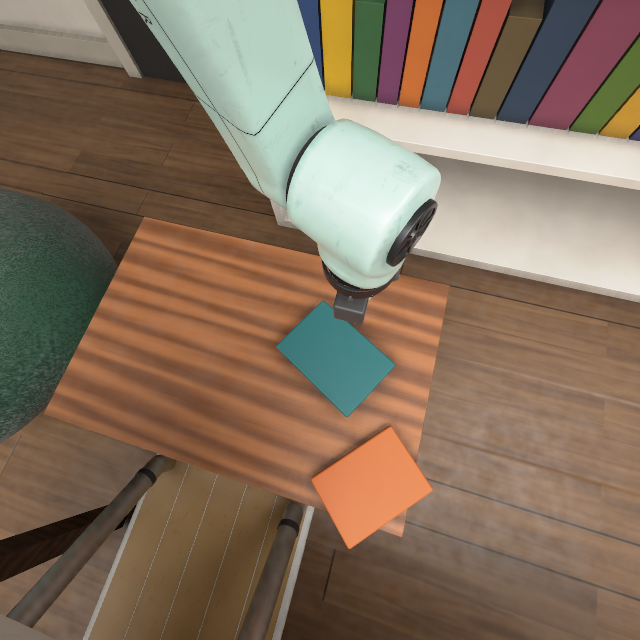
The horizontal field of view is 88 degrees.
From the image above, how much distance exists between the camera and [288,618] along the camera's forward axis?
39.01 inches

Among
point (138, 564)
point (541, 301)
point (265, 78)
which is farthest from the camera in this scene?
point (541, 301)

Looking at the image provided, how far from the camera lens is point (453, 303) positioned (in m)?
1.258

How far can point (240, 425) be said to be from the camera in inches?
25.95

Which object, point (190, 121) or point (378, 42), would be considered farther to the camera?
point (190, 121)

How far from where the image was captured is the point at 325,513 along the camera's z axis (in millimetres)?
1070

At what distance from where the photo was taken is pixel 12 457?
3.918 ft

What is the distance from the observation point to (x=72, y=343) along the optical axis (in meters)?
0.938

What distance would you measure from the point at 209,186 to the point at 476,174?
45.79 inches

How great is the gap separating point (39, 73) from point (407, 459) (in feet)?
8.734

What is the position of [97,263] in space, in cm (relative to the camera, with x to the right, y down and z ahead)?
(-68.4, -17.4, 101.5)

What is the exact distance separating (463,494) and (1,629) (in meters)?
1.134

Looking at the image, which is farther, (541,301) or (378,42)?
(541,301)

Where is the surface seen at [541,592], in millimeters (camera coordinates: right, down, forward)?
(649, 799, 968)

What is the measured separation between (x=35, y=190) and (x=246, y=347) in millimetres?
1625

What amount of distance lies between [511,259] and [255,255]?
3.257ft

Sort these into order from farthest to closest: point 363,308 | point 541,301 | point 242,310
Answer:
point 541,301, point 242,310, point 363,308

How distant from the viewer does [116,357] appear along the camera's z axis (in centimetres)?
72.2

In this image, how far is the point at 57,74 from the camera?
181.9 centimetres

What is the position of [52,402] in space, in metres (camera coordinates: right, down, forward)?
(-0.568, 0.175, 0.701)

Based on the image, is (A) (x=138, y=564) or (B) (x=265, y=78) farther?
(A) (x=138, y=564)

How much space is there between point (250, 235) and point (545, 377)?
124.9 centimetres

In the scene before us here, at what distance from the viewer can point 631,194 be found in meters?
1.292
